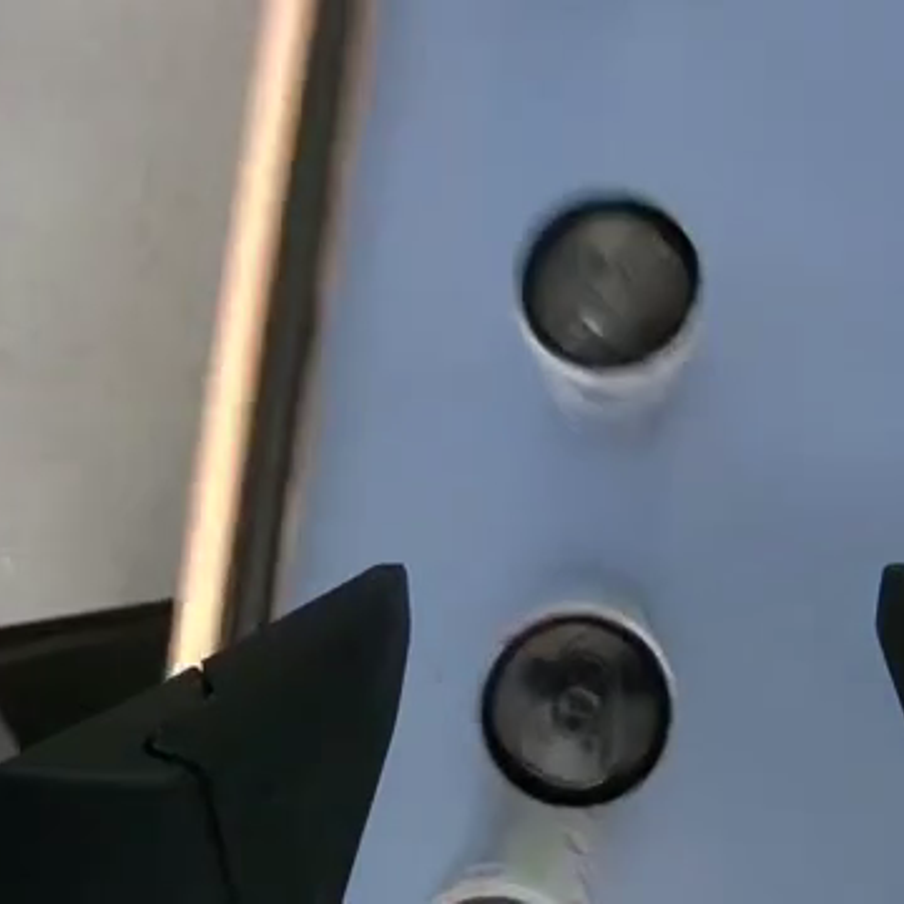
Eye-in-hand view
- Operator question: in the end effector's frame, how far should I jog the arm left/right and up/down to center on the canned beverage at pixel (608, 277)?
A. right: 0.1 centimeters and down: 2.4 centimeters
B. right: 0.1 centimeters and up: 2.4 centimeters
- B
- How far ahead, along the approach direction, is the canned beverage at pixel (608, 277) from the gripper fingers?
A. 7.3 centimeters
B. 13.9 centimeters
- B
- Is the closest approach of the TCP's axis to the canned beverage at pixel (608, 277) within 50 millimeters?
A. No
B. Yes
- B
